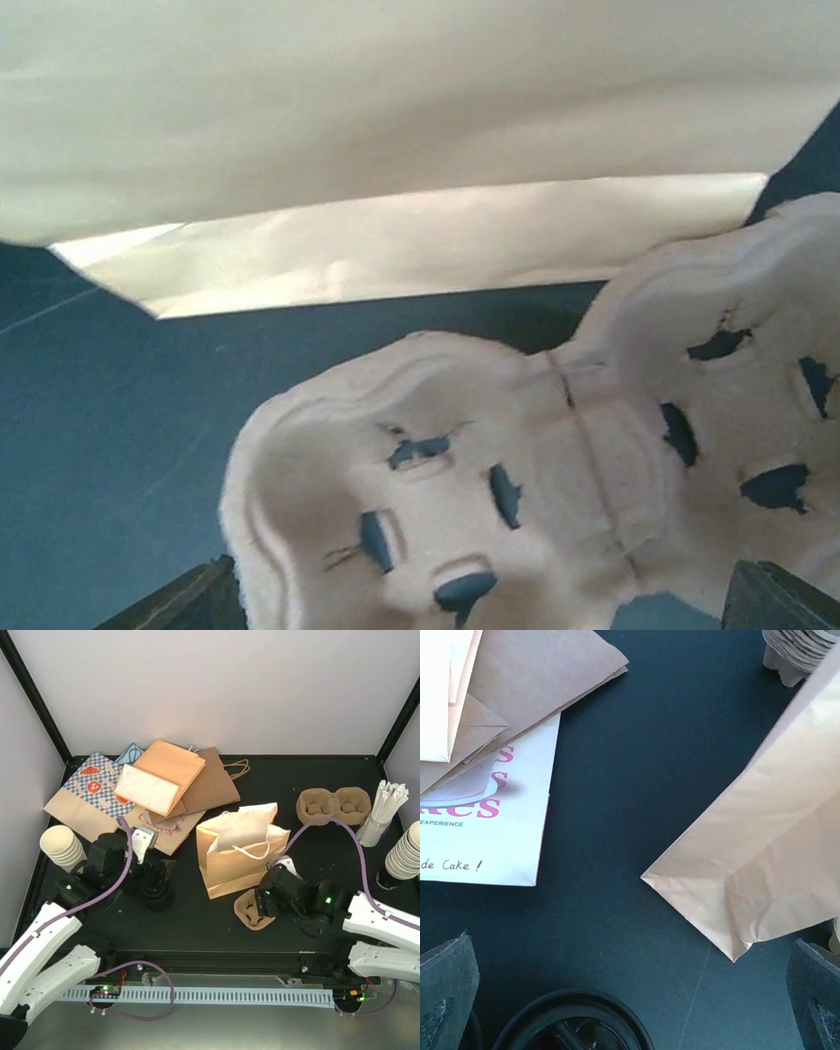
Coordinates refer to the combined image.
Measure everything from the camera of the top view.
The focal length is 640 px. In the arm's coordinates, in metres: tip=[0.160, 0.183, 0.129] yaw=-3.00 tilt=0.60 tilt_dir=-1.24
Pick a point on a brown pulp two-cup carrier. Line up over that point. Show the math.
Brown pulp two-cup carrier: at (489, 554)
Where the gripper would land: (527, 523)
Gap right in the image: about -0.014 m
Gap up in the image: about -0.010 m
Image right, in the arm's axes = (cos(yaw), sin(yaw)) = (cos(-3.00), sin(-3.00)) = (-0.990, -0.141)
Image up, in the arm's axes = (-sin(yaw), cos(yaw)) = (0.141, -0.990)
Move = gap right * image right + gap up * image up = -0.014 * (-0.990, -0.141) + (-0.010) * (0.141, -0.990) = (0.012, 0.012) m
New position = tip + move = (0.160, 0.183) + (0.012, 0.012) = (0.172, 0.195) m
Distance to move = sqrt(0.012^2 + 0.012^2) = 0.017 m
Already lined up (within 0.02 m)? 0.017 < 0.02, so yes
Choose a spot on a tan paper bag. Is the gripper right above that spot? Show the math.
Tan paper bag: at (440, 134)
Where the gripper would land: (527, 523)
Gap right in the image: about -0.014 m
Gap up in the image: about 0.094 m
Image right, in the arm's axes = (cos(yaw), sin(yaw)) = (cos(-3.00), sin(-3.00)) = (-0.990, -0.141)
Image up, in the arm's axes = (-sin(yaw), cos(yaw)) = (0.141, -0.990)
Move = gap right * image right + gap up * image up = -0.014 * (-0.990, -0.141) + 0.094 * (0.141, -0.990) = (0.027, -0.091) m
New position = tip + move = (0.160, 0.183) + (0.027, -0.091) = (0.187, 0.092) m
Distance to move = sqrt(0.027^2 + (-0.091)^2) = 0.095 m
Lined up (within 0.02 m)? 0.095 >= 0.02, so no
